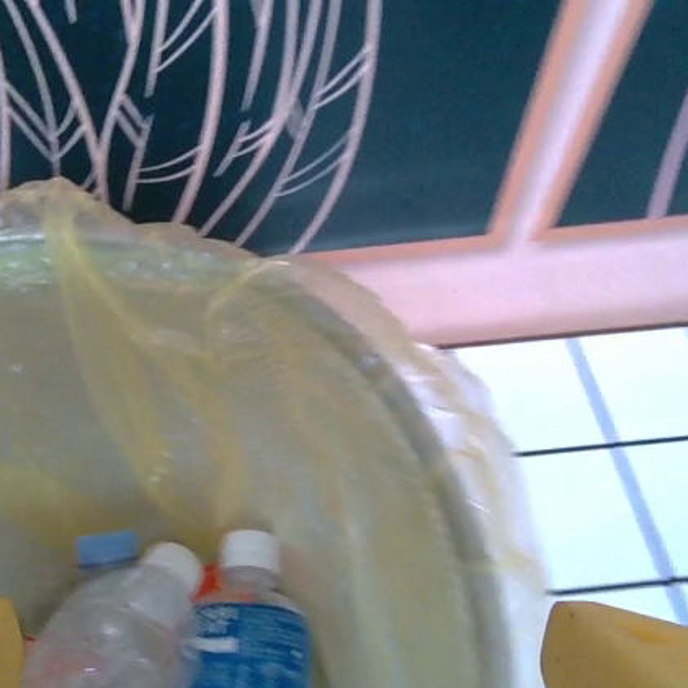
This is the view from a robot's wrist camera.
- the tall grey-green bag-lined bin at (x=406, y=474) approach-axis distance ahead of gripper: 0.08 m
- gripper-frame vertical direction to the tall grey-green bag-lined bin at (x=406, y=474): down
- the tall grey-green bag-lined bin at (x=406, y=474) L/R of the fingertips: right
